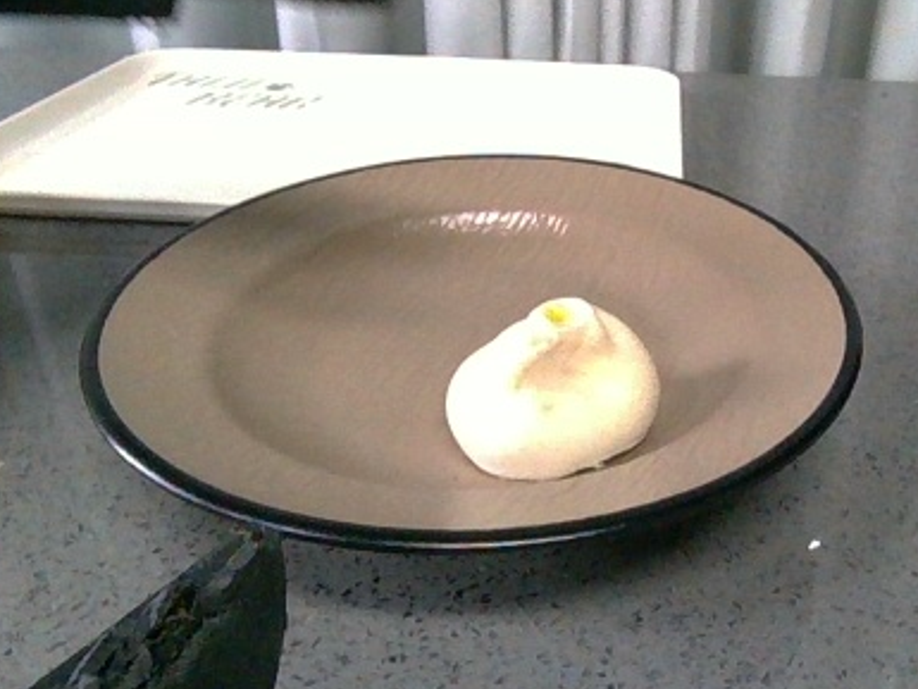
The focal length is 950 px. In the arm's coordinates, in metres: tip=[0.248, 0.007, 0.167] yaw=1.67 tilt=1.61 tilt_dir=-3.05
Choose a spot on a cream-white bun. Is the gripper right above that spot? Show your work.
Cream-white bun: pixel (554, 389)
Where the gripper would land: below the image
Error right in the image ≈ -0.015 m
Error up in the image ≈ 0.126 m
Image right, in the arm's axes = (cos(yaw), sin(yaw)) = (cos(1.67), sin(1.67)) = (-0.099, 0.995)
Image up, in the arm's axes = (-sin(yaw), cos(yaw)) = (-0.995, -0.099)
Move = error right × image right + error up × image up = -0.015 × (-0.099, 0.995) + 0.126 × (-0.995, -0.099) = (-0.124, -0.027) m
Goal = tip + move = (0.248, 0.007) + (-0.124, -0.027) = (0.124, -0.020) m
Length of the move = √((-0.124)² + (-0.027)²) = 0.127 m
Lined up (within 0.02 m)? 0.127 ≥ 0.02, so no
